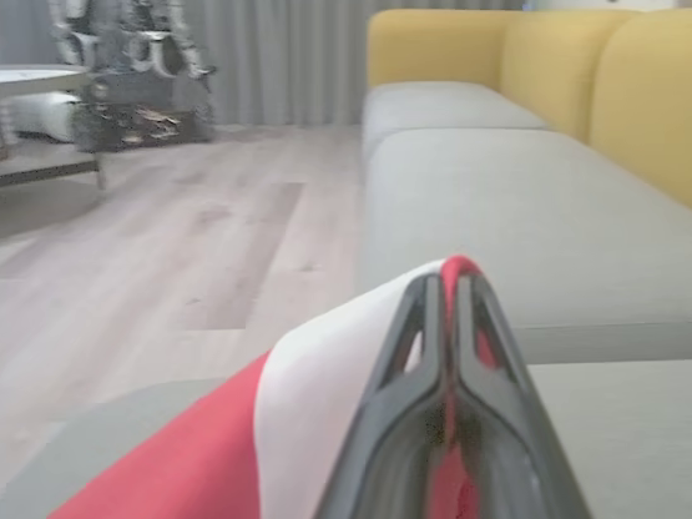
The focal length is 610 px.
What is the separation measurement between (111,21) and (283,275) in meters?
2.58

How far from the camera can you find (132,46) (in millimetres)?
3314

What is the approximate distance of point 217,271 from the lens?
1693 millimetres

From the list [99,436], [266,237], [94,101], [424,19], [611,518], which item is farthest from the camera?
[94,101]

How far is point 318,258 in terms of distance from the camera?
5.747 feet

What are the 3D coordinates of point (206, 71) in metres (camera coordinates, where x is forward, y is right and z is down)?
(3.296, -0.716, -0.984)

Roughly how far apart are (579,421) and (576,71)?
147.6 centimetres

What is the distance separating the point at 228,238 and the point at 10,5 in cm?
267.6

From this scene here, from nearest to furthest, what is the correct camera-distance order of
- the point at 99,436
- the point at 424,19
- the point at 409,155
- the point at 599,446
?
the point at 599,446, the point at 99,436, the point at 409,155, the point at 424,19

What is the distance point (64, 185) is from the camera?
2.53m

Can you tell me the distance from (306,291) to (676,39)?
3.322ft

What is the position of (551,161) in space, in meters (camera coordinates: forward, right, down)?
(1.215, 0.428, -0.204)

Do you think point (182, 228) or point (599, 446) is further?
point (182, 228)

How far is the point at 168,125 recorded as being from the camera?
3232 millimetres

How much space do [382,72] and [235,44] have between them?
3.854 ft

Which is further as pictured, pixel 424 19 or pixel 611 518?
pixel 424 19

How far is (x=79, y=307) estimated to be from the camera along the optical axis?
152.6cm

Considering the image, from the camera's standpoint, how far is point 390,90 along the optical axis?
2.54 meters

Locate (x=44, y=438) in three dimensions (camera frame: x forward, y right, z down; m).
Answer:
(1.073, -0.483, 0.290)

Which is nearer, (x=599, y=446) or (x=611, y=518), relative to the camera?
(x=611, y=518)

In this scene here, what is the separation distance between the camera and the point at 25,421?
1.12 m

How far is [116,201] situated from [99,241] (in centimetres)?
43.5

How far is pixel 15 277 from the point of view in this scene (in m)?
1.70
